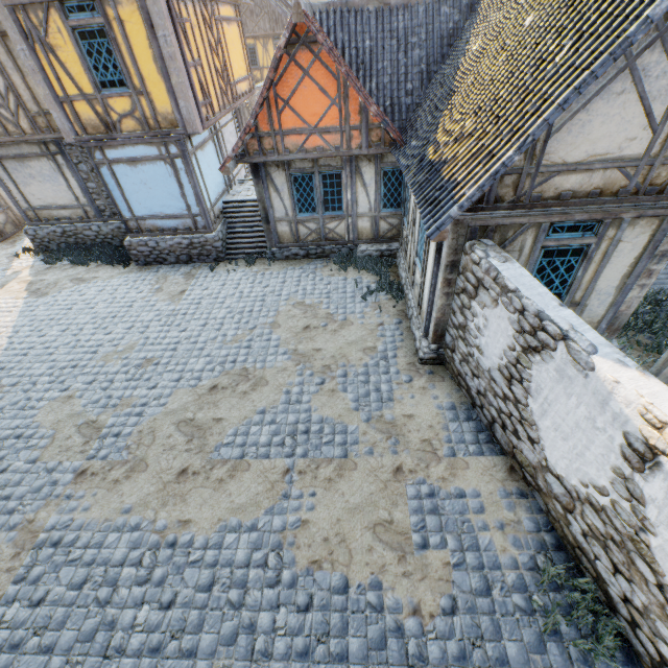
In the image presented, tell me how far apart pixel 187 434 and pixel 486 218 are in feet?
23.0

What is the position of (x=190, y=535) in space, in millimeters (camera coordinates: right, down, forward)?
(-2350, 3307, 5469)

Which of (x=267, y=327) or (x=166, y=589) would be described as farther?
(x=267, y=327)

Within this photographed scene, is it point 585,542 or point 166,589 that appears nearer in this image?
point 585,542

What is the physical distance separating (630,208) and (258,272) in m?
9.50

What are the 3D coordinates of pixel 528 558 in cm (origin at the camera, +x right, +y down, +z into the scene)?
(287, 331, 492)

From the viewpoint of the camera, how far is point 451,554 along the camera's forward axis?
16.5 ft

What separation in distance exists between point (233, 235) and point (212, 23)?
649cm

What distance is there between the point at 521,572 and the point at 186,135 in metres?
12.7

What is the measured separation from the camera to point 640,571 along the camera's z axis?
383 centimetres

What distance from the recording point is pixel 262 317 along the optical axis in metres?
9.55

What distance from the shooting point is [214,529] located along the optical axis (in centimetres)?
552

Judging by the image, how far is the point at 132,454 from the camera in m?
6.64

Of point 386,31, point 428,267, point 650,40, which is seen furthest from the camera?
point 386,31

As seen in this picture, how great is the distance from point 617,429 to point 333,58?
849 cm

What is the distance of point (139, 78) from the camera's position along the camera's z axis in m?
8.79

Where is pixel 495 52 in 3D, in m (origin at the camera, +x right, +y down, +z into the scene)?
(3.06, -5.33, 6.33)

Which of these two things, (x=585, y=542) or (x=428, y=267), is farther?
(x=428, y=267)

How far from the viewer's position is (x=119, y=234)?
13.2 meters

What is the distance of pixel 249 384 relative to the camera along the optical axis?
305 inches

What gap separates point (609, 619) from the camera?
14.0 feet

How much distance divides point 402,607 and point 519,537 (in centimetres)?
208

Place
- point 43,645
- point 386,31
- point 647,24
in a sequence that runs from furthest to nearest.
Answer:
point 386,31 > point 43,645 > point 647,24
